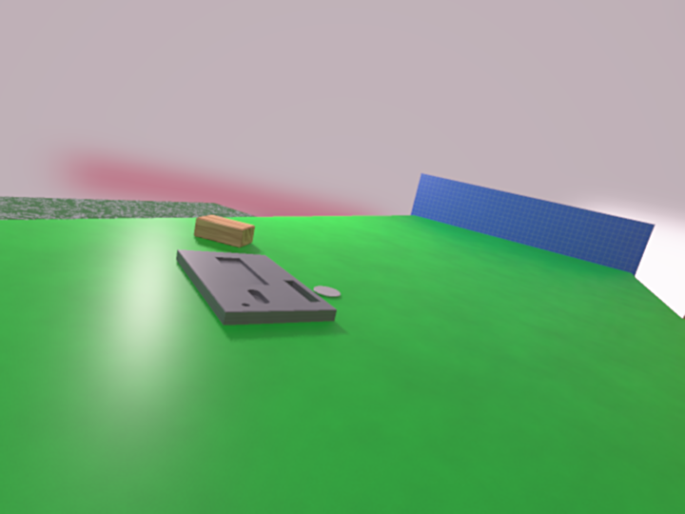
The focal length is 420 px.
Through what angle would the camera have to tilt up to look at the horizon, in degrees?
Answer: About 12 degrees.
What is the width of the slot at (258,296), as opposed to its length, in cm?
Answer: About 0.9cm.
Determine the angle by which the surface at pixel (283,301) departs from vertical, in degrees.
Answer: About 90 degrees.
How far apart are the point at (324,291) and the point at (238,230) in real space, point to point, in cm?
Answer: About 14.3cm.
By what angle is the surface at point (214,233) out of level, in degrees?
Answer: About 90 degrees.
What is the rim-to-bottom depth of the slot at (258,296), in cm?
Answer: About 0.4cm.
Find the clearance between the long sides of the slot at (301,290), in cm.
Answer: About 1.0cm.
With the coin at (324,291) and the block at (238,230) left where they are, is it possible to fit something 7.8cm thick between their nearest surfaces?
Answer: Yes.
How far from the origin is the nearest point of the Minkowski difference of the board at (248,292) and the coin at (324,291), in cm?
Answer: About 1.5cm.
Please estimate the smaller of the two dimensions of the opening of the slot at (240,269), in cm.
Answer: About 2.3cm.
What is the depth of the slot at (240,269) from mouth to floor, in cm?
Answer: About 0.3cm.
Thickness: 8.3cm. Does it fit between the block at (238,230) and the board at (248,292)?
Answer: No.
